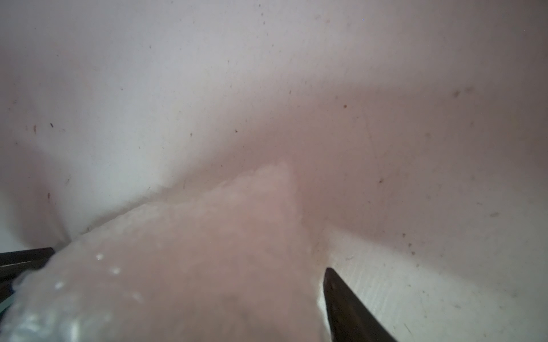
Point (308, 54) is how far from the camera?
About 119mm from the camera.
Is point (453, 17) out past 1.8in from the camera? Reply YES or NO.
YES
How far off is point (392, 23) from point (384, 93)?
Estimated: 35mm.
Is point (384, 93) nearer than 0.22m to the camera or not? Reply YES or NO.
YES
